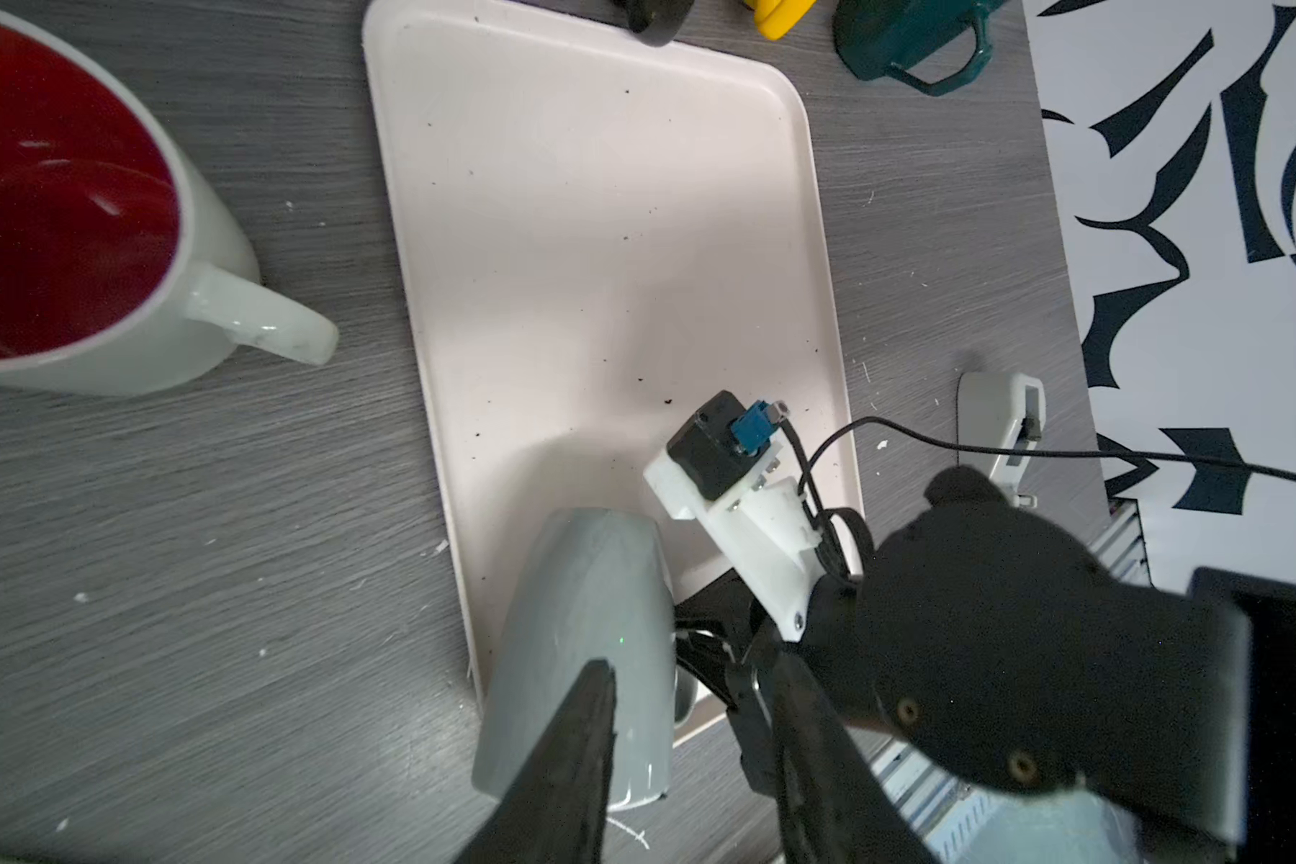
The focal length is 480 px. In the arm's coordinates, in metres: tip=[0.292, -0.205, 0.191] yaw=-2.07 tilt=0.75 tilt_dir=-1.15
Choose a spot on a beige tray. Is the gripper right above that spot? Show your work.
Beige tray: at (602, 169)
Spot straight below the gripper: (515, 555)
Offset right in the image ≈ 0.038 m
Offset up in the image ≈ 0.201 m
Image right, in the arm's axes = (cos(yaw), sin(yaw)) = (cos(-2.07), sin(-2.07)) = (-0.479, -0.878)
Image up, in the arm's axes = (-sin(yaw), cos(yaw)) = (0.878, -0.479)
Move = offset right * image right + offset up * image up = 0.038 * (-0.479, -0.878) + 0.201 * (0.878, -0.479) = (0.158, -0.130) m
New position = tip + move = (0.292, -0.205) + (0.158, -0.130) = (0.450, -0.335) m
Length of the move = sqrt(0.158^2 + (-0.130)^2) = 0.205 m
Lined up (within 0.02 m)? 0.205 >= 0.02, so no
